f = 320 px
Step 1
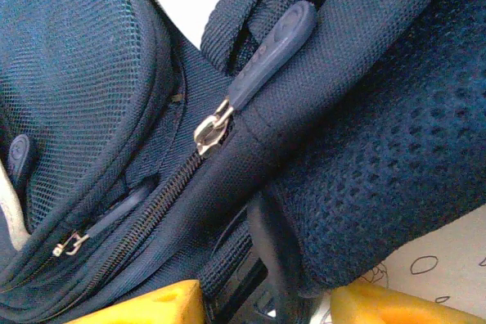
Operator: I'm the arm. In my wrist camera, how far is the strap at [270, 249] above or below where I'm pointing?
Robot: 28mm up.
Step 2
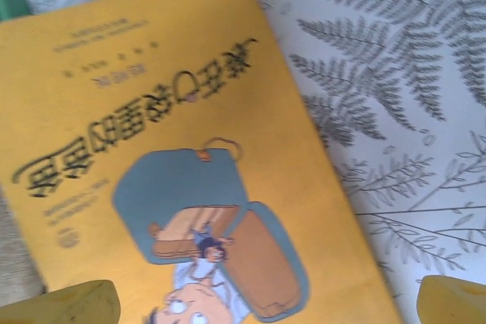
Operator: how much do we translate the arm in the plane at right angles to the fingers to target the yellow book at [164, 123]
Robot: 49mm left; 27mm up.
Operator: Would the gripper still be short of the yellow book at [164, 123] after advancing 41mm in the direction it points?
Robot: Yes.
